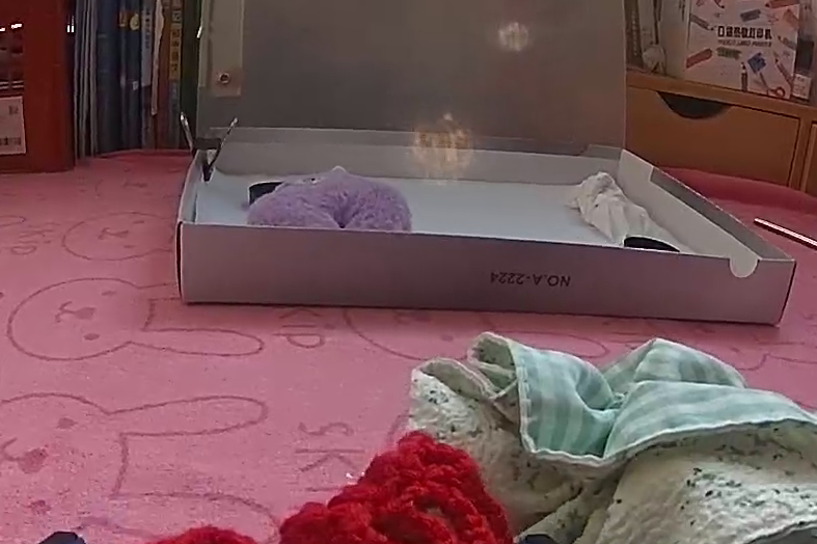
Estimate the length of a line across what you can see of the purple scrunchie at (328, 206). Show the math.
True size: about 7.2 cm
Edge pixels: (256, 196), (406, 202)
Size in the image = sqrt((406 - 256)^2 + (202 - 196)^2) = 150 px
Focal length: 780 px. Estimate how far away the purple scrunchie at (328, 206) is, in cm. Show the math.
Distance from the camera = focal length * true size / size in the image = 780 * 7.2 / 150 = 37.4 cm
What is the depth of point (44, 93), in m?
0.511
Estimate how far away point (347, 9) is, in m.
0.515
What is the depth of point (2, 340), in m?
0.291
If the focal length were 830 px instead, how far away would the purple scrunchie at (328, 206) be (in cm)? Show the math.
Distance from the camera = focal length * true size / size in the image = 830 * 7.2 / 150 = 39.8 cm
